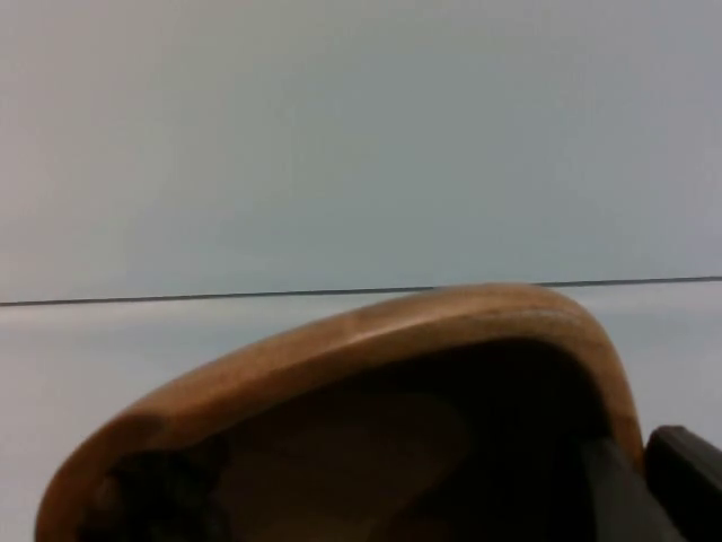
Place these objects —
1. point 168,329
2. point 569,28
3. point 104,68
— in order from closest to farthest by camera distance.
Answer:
point 569,28 < point 104,68 < point 168,329

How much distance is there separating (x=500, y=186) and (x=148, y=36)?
0.244 meters

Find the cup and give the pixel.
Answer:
(362, 372)

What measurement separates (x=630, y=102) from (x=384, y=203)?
163mm

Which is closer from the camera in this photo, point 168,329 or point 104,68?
point 104,68

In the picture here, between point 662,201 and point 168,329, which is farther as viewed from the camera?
point 168,329

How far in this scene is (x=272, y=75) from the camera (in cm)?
43.6

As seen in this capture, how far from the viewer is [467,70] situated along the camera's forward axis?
0.424m

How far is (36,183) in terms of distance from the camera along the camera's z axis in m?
0.473

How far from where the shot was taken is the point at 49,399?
1.654 ft

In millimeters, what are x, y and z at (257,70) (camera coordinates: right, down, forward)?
(-64, -139, 436)

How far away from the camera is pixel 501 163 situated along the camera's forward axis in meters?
0.443

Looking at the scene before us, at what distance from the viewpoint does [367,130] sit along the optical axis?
44.2 cm

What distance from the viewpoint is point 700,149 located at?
17.03 inches

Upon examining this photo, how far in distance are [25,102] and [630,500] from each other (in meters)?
0.473

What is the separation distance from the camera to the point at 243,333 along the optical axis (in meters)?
0.487

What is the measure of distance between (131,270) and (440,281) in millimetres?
216

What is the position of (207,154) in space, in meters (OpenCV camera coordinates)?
(-0.101, -0.090, 0.456)
